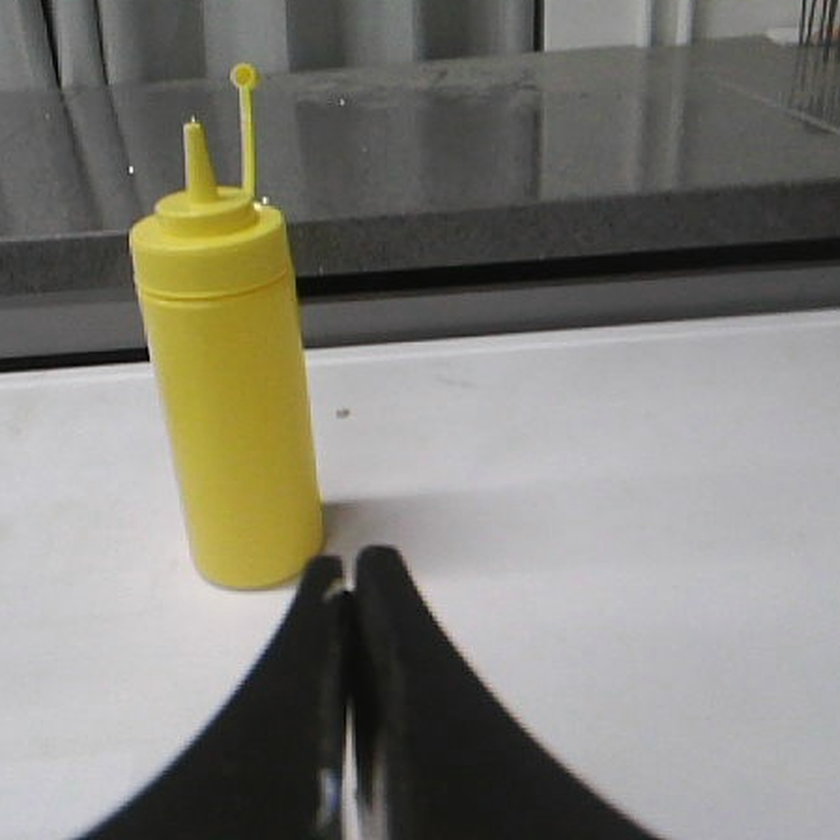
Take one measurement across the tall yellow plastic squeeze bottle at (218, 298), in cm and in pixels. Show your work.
Physical span ≈ 19.2 cm
Edges: (188, 125), (268, 584)
Span in the image = √((268 − 188)² + (584 − 125)²) = 466 px
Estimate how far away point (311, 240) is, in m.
0.57
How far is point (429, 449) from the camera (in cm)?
48.5
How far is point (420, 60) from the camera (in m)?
1.14
